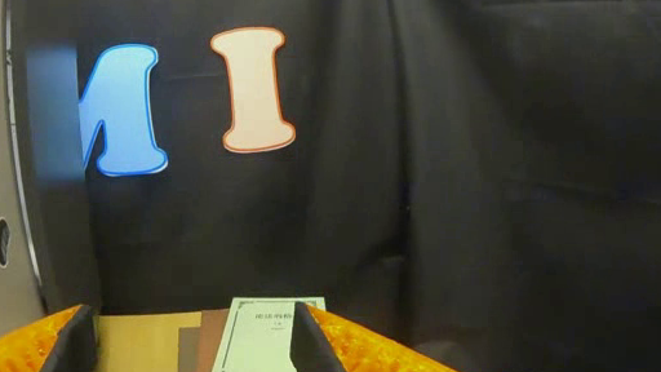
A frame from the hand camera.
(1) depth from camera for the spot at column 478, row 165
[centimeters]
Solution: 74.5 cm
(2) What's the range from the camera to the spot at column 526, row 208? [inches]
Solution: 27.2 in
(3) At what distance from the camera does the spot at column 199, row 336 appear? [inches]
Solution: 26.7 in
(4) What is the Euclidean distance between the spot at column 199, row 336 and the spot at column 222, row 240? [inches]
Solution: 8.7 in
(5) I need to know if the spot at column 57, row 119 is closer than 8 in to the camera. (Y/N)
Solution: N
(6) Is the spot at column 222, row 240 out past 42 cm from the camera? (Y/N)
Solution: Y
